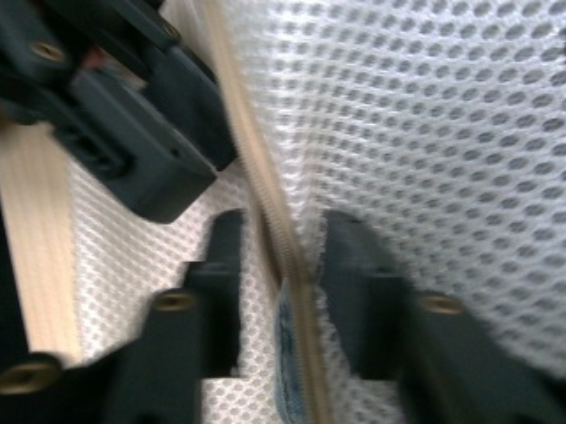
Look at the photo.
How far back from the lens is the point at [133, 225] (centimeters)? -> The depth is 15.0 centimeters.
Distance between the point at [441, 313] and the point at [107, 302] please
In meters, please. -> Approximately 0.118 meters.
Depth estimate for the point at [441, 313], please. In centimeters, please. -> The depth is 7.4 centimeters.
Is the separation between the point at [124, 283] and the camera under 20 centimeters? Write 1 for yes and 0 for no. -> 1
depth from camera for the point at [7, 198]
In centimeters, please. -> I'd estimate 15.6 centimeters.
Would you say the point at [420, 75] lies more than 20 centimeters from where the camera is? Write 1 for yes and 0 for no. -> 0
